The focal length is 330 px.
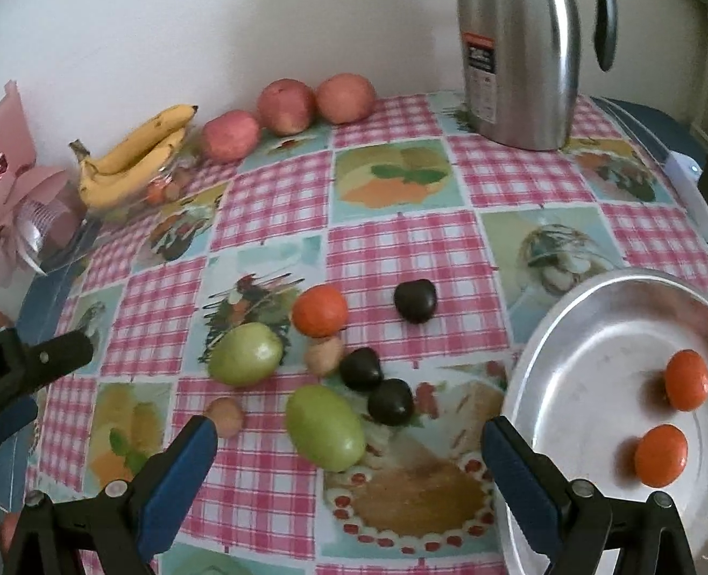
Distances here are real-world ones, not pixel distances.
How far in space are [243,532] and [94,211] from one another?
0.46 meters

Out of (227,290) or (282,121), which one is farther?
(282,121)

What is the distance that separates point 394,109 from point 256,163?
0.19m

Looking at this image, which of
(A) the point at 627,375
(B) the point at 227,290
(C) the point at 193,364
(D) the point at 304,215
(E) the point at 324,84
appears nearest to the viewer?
(A) the point at 627,375

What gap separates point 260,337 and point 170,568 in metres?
0.19

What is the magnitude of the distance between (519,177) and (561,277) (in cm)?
11.1

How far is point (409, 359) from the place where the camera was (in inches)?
7.84

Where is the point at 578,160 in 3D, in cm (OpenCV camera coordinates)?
(23.1, -13.9, 26.7)

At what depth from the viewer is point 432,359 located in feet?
0.64

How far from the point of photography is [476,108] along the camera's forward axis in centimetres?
29.6

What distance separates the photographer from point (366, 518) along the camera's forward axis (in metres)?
0.15

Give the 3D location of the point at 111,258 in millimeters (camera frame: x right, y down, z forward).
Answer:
(-322, -49, 355)

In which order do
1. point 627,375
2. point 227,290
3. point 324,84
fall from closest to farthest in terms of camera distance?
1. point 627,375
2. point 227,290
3. point 324,84

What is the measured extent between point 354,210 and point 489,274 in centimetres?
12.7

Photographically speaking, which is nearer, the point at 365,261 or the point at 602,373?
the point at 602,373

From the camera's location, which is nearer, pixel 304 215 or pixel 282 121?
pixel 304 215

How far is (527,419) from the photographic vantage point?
5.82 inches

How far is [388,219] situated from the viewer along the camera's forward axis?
0.881 feet

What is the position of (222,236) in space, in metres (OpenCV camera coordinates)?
(-0.130, -0.053, 0.308)

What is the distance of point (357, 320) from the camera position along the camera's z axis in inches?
8.78

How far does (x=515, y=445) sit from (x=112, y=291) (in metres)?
0.41

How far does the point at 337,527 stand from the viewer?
15.0 cm

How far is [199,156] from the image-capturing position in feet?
1.34
